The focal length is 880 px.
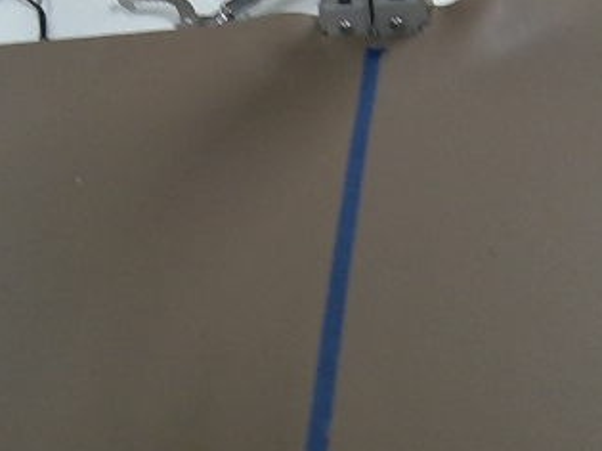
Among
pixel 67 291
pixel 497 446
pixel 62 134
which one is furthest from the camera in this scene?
pixel 62 134

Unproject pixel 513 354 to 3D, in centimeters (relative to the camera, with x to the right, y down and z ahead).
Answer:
(9.4, 5.7, 40.2)

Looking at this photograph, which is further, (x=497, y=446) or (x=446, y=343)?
(x=446, y=343)

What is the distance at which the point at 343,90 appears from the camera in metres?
0.54

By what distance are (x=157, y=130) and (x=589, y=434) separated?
0.31 metres

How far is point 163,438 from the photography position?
1.320ft

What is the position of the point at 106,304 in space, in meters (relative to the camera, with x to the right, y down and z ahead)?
(-0.104, 0.042, 0.462)

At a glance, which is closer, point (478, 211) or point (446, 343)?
point (446, 343)

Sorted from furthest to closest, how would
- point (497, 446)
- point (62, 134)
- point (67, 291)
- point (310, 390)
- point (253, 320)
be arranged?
point (62, 134) > point (67, 291) > point (253, 320) > point (310, 390) > point (497, 446)

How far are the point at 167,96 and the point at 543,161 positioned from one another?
24.2 centimetres

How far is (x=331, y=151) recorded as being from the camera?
1.672 ft

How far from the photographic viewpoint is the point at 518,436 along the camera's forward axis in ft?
1.23

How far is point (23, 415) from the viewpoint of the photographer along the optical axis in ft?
1.39

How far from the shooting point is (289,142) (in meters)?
0.52

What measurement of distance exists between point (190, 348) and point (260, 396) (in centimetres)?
4.7

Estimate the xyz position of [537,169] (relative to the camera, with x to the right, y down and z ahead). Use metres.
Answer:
(0.124, -0.030, 0.474)

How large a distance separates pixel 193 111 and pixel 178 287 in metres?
0.14

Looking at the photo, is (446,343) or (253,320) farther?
(253,320)

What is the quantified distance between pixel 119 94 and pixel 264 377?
0.842ft

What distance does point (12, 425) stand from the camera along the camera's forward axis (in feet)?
1.38

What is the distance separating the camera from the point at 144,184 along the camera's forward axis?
0.52 m

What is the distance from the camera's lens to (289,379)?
0.41m

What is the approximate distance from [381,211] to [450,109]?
86mm
